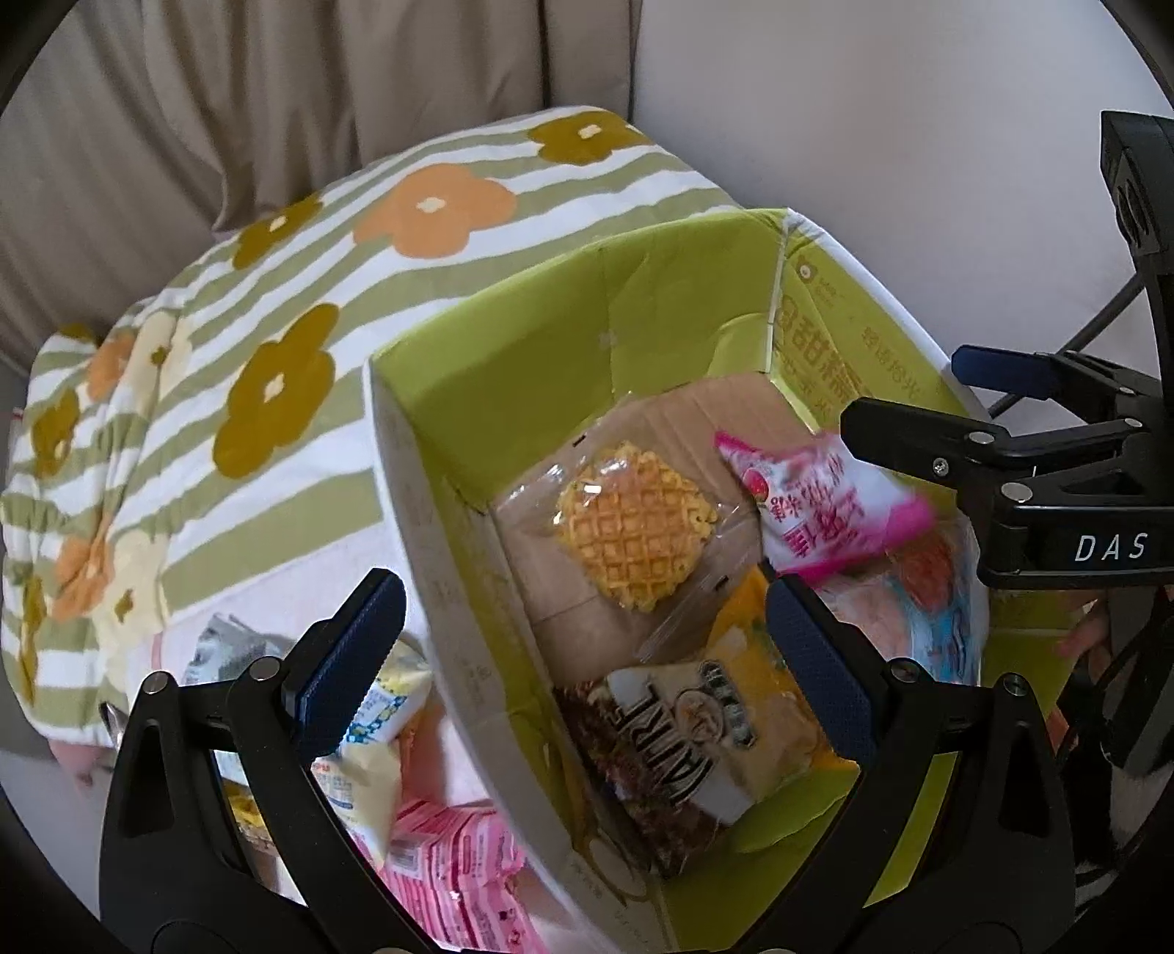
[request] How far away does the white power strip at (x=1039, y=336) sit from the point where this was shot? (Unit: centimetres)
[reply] I can't see the white power strip here.
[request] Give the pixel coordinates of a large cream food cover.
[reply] I can't spot any large cream food cover.
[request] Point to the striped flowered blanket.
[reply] (x=293, y=293)
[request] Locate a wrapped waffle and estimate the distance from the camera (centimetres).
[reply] (x=634, y=535), 23.4 centimeters
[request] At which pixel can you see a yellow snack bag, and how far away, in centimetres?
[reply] (x=704, y=726), 15.8 centimeters
